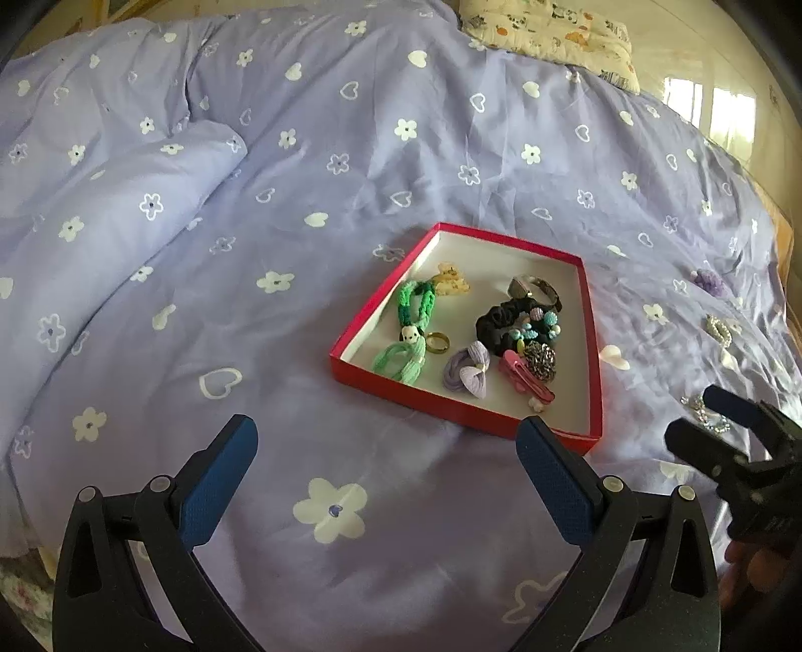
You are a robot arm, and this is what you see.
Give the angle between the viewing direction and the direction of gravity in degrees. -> 48 deg
